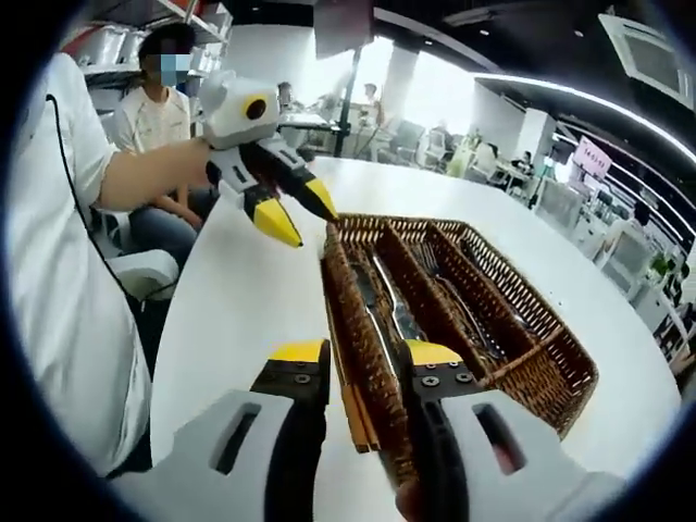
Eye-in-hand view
estimated depth of the spot at [446, 95]: 9.8ft
estimated depth of the spot at [327, 270]: 0.8ft
estimated depth of the spot at [373, 334]: 0.5ft
estimated depth of the spot at [431, 98]: 9.7ft
estimated depth of the spot at [412, 58]: 8.7ft
estimated depth of the spot at [472, 65]: 9.0ft
the spot at [431, 98] to the spot at [373, 334] dist: 12.4ft
